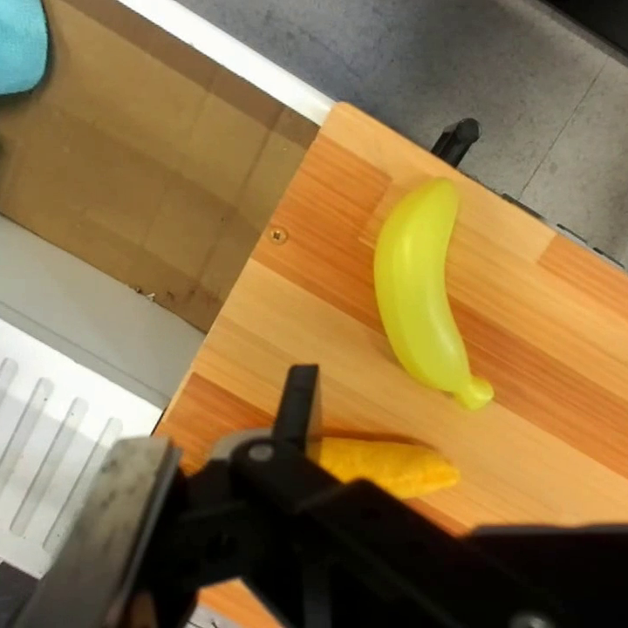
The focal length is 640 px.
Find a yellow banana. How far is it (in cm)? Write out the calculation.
Position in the image: (412, 241)
Edge pixels: (408, 194), (443, 390)
Apparent size = √((443 − 408)² + (390 − 194)²) = 199 px
True size ≈ 8.2 cm
Distance from the camera = focal length × true size / apparent size = 640 × 8.2 / 199 = 26.4 cm
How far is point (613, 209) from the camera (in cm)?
84.7
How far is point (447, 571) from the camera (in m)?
0.077
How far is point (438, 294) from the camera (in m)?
0.256
